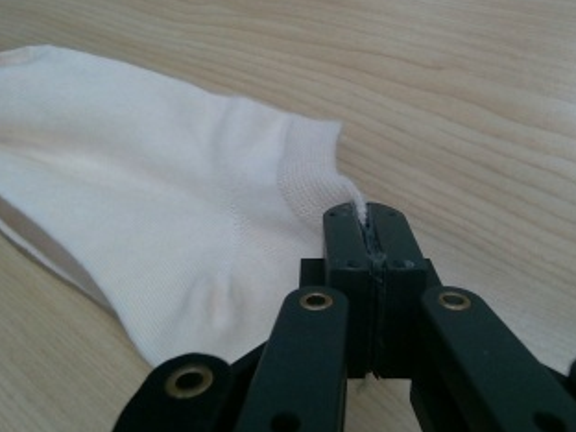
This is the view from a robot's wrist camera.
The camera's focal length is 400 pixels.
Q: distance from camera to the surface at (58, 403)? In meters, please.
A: 0.141 meters.
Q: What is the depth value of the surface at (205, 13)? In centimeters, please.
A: 25.1 centimeters.
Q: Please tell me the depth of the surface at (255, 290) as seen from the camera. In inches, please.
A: About 5.0 inches.
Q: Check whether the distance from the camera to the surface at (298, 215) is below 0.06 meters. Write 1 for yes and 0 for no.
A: 0
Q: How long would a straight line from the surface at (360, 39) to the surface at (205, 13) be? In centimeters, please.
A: Straight line: 10.4 centimeters.
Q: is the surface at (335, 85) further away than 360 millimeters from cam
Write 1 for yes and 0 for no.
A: 0
